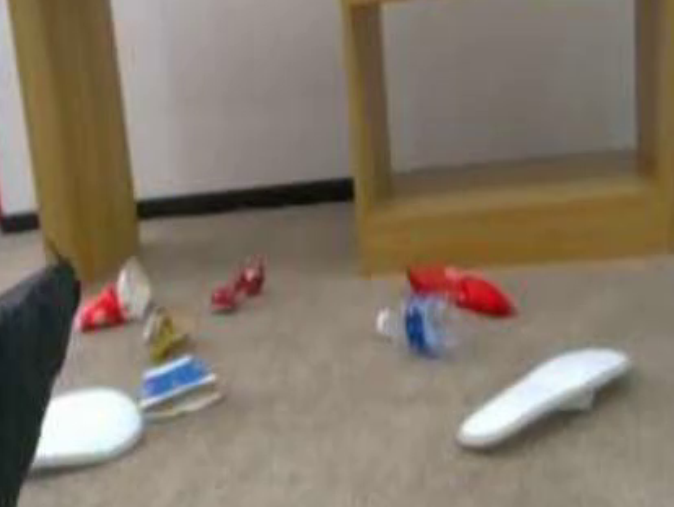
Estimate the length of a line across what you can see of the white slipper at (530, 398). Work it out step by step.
Real span ~ 22.2 cm
Edge pixels: (461, 427), (628, 359)
Span in pixels = sqrt((628 - 461)**2 + (427 - 359)**2) = 180 px
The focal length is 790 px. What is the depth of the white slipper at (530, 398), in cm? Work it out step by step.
Distance from the camera = focal length * real span / span in pixels = 790 * 22.2 / 180 = 97.4 cm
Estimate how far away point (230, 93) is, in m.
2.143
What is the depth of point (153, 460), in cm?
97.2
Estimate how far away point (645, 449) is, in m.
0.836
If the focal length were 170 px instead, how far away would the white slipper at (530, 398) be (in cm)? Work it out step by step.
Distance from the camera = focal length * real span / span in pixels = 170 * 22.2 / 180 = 21.0 cm
